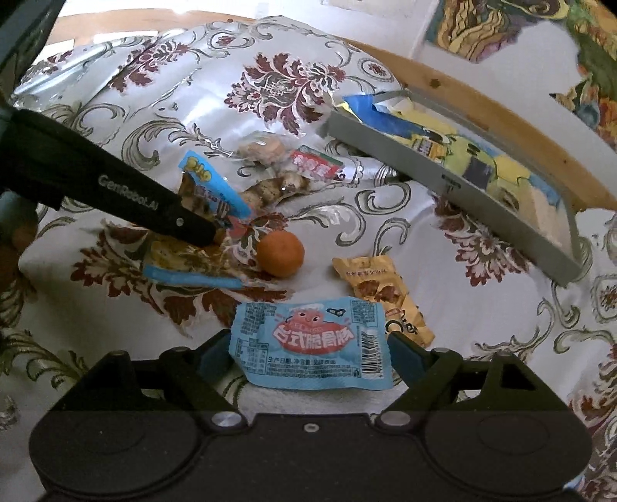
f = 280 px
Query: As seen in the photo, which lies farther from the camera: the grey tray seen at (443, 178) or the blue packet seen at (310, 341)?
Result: the grey tray
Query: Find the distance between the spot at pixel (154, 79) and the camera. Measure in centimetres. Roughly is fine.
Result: 31 centimetres
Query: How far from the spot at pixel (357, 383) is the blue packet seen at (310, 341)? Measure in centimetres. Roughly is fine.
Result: 3 centimetres
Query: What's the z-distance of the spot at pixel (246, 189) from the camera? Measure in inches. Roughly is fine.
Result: 11 inches
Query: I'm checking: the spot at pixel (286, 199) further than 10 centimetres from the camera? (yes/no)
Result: yes
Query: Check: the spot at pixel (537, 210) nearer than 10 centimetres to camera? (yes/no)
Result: no
